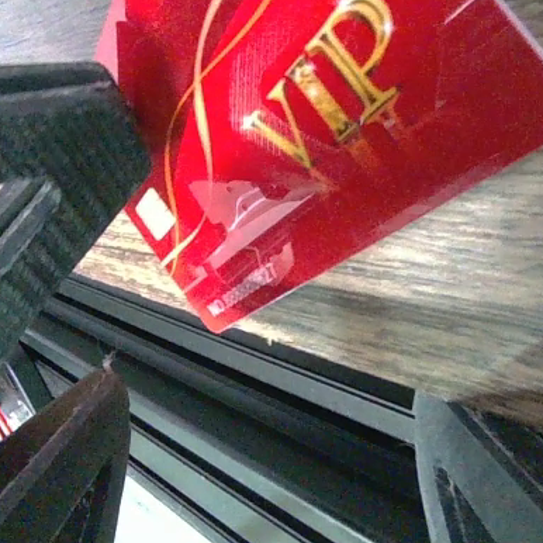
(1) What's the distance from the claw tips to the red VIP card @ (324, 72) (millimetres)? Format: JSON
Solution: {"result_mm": 58}
